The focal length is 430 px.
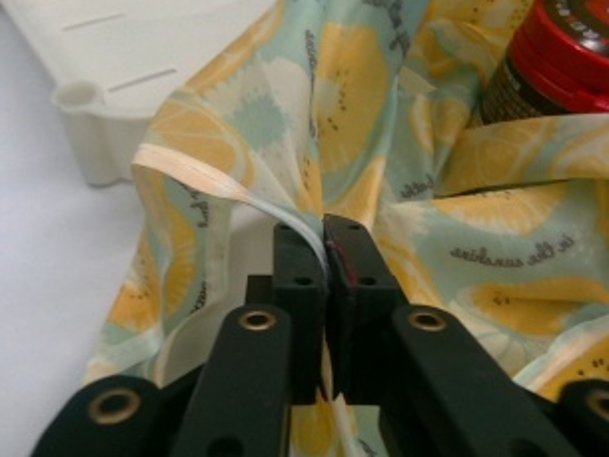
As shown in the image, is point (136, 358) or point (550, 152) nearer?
point (136, 358)

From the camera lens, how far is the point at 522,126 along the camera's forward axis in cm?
13.6

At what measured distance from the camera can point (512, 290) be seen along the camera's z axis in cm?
12.1

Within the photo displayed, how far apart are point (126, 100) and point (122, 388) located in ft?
0.548

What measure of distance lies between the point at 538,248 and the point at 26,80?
0.223 meters

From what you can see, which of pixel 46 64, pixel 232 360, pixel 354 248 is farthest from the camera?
pixel 46 64

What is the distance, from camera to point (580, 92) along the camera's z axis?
0.415ft

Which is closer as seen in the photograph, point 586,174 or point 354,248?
point 354,248

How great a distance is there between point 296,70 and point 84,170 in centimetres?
9.1

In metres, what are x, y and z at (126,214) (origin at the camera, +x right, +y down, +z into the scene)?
(-0.066, -0.005, 0.156)

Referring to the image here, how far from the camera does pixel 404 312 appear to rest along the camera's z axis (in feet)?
0.240

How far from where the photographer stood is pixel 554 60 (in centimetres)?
13.0

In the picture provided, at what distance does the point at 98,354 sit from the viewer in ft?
0.330

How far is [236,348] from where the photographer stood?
63mm

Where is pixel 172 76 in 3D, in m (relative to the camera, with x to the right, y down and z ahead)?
(-0.065, -0.075, 0.208)

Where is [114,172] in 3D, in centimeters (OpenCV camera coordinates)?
(-7.1, -2.1, 15.6)

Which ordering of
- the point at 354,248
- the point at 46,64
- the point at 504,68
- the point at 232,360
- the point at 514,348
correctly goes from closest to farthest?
the point at 232,360
the point at 354,248
the point at 514,348
the point at 504,68
the point at 46,64

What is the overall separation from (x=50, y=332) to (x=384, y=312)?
105 mm

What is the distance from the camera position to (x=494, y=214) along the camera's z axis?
0.132m

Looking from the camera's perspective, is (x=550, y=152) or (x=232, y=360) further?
(x=550, y=152)

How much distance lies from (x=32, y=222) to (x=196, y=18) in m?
0.159

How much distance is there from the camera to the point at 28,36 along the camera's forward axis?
0.687 ft
